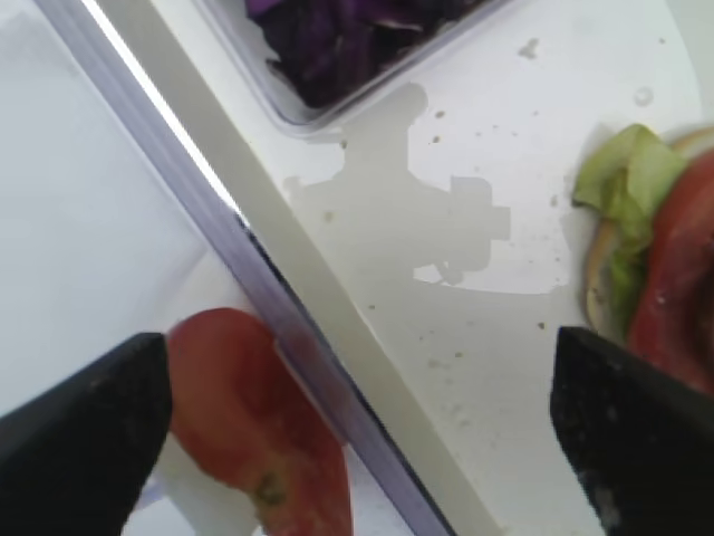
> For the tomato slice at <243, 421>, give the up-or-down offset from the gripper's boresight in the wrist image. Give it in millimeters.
Down by 30 millimeters
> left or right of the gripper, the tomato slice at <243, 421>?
Left
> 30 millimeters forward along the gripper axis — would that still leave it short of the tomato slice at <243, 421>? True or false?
False
